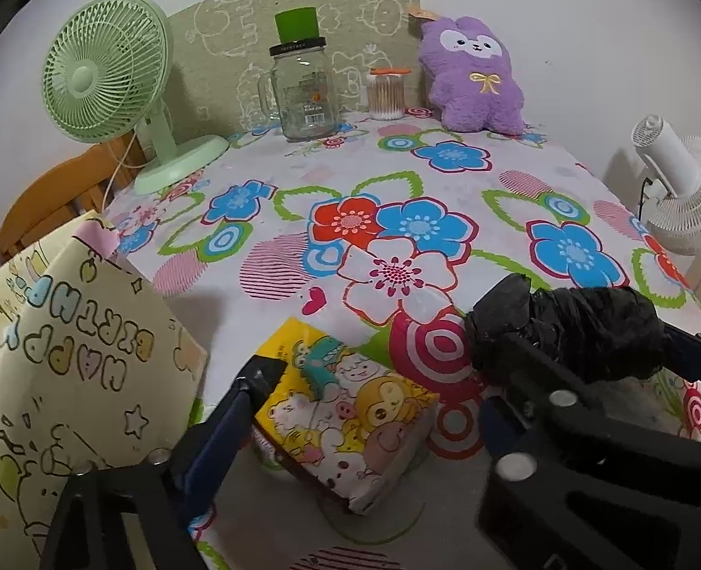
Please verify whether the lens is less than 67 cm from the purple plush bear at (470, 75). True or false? True
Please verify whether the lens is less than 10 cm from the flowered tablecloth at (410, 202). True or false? False
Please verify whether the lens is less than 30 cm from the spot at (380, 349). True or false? True
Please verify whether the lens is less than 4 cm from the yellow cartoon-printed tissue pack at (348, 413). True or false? False
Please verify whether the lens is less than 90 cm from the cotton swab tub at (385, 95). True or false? True
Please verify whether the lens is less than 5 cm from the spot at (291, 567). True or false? False
